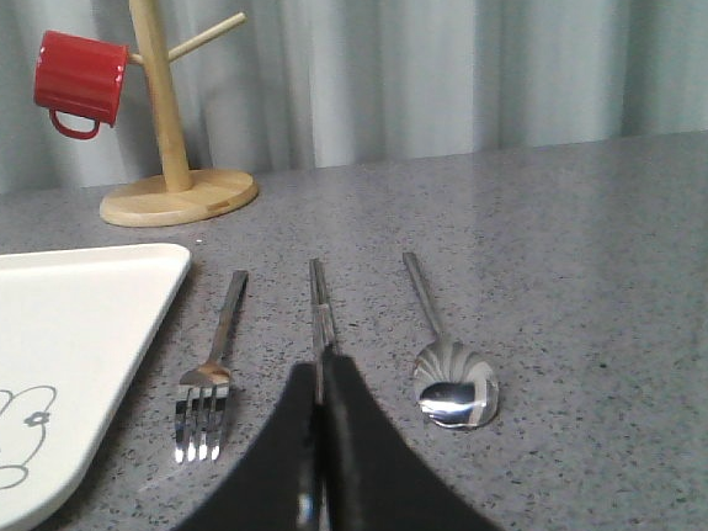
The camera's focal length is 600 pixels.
| end effector tip to the fork at x=214, y=365 distance (millimeters) | 181 |
| left or right from the jaws to the spoon at x=447, y=370 | right |
| approach-axis distance from fingertips to the spoon at x=447, y=370 (millimeters) | 142 |
